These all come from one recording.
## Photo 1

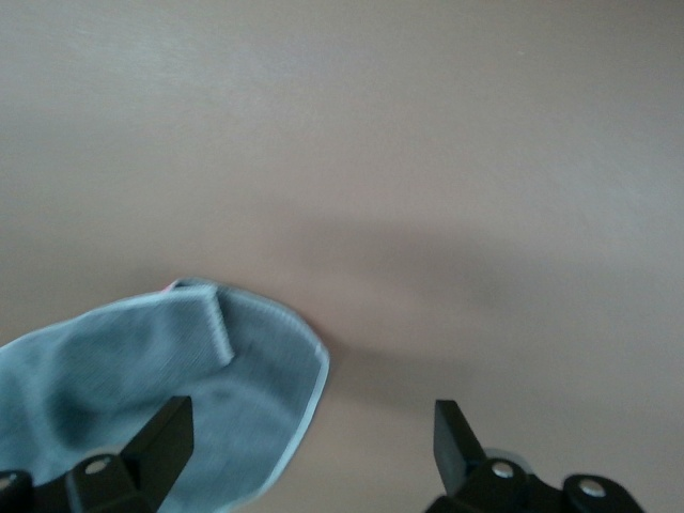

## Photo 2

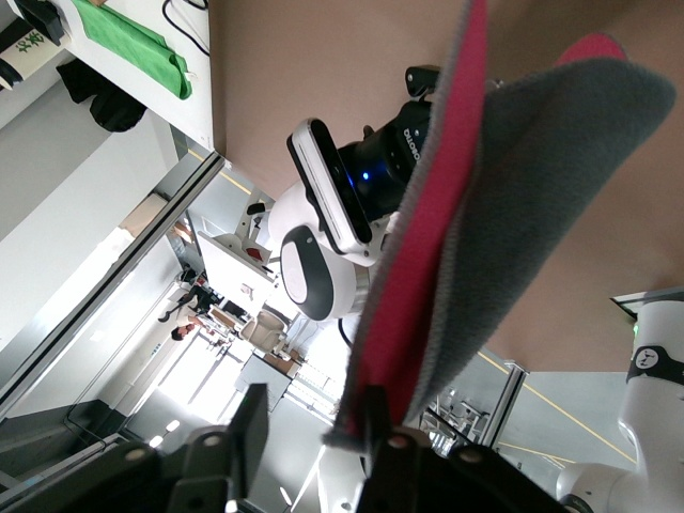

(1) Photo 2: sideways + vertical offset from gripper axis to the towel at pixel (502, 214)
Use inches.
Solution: 2.9 right, 3.0 up
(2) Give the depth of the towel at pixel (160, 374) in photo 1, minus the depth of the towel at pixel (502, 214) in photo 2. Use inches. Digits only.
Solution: 3.5
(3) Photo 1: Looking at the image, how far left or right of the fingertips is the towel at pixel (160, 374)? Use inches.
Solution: 4.1 left
